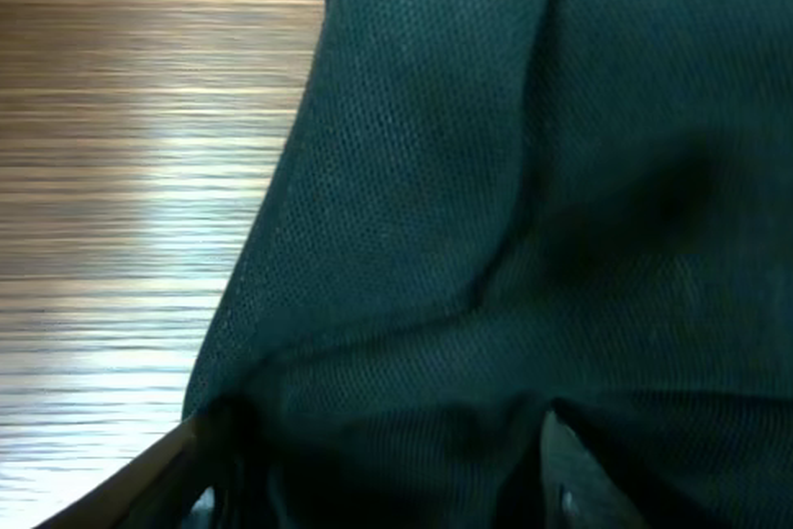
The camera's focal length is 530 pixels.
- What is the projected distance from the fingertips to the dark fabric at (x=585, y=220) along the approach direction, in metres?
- About 0.015 m along the axis.
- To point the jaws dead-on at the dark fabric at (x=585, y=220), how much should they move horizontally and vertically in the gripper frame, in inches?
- Move 1.4 in right and 1.3 in up.
